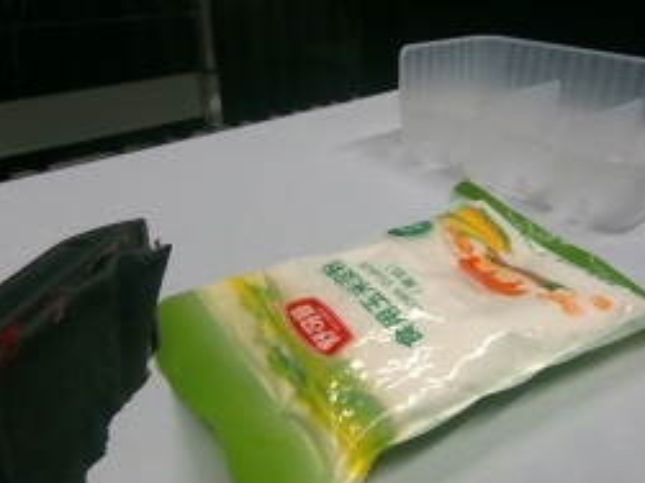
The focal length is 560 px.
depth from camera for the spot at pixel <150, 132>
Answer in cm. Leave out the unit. 212.5
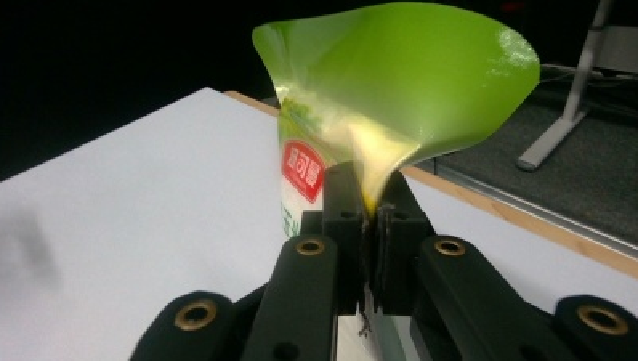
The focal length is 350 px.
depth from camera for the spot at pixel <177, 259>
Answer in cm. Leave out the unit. 35.1
